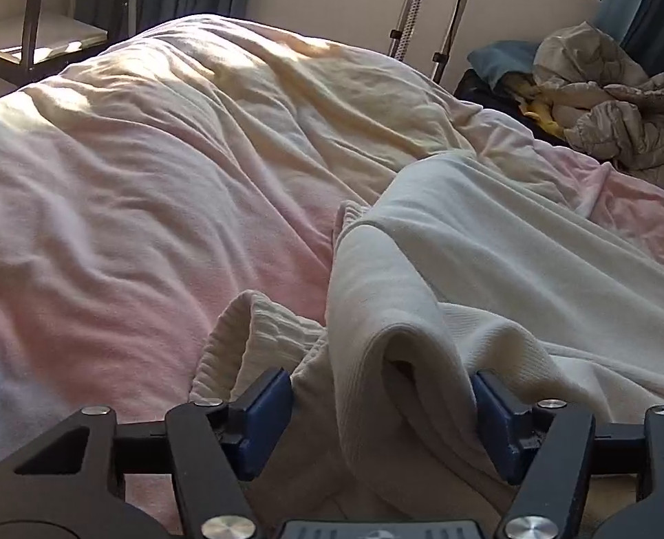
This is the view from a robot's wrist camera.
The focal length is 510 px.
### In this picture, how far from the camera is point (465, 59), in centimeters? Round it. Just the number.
157

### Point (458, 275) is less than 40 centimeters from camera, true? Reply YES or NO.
YES.

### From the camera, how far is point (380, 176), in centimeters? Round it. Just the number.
41

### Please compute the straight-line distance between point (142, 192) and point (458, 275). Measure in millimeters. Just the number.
184

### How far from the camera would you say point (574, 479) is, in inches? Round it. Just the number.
3

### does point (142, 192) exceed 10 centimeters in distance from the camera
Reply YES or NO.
YES.

